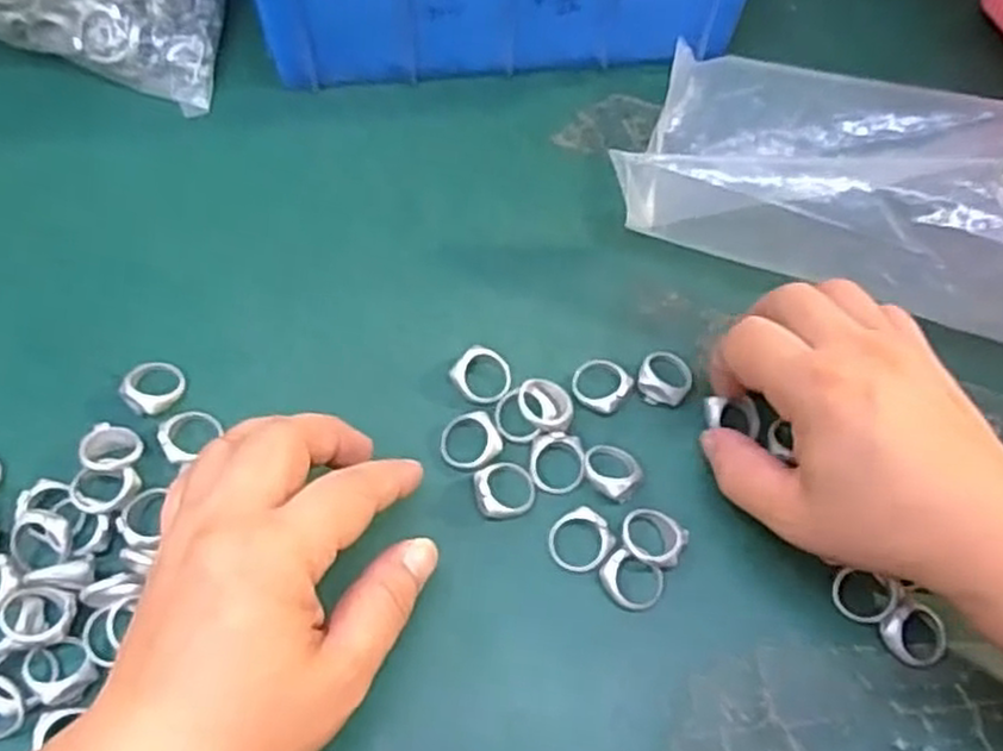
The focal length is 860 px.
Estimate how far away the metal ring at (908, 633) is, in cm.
31.6
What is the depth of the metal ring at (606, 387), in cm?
35.2
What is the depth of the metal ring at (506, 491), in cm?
33.3
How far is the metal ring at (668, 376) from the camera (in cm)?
35.4
